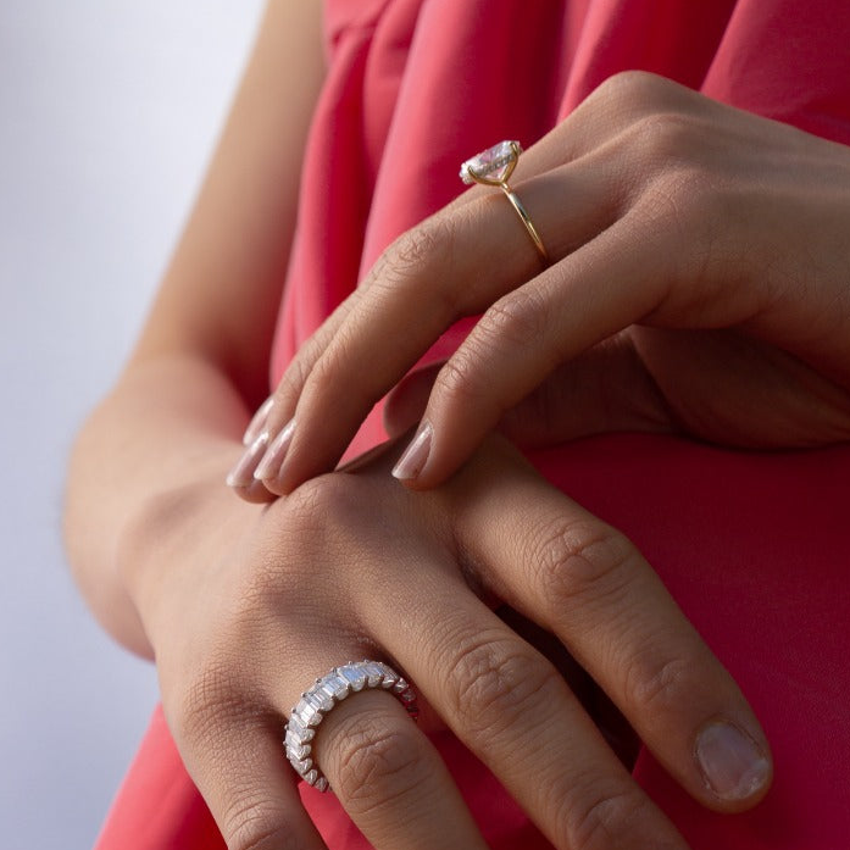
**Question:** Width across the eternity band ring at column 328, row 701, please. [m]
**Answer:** To grasp the eternity band ring at column 328, row 701, the gripper must open about 0.020 m.

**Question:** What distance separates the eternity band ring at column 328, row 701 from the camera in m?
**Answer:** The eternity band ring at column 328, row 701 is at a depth of 0.293 m.

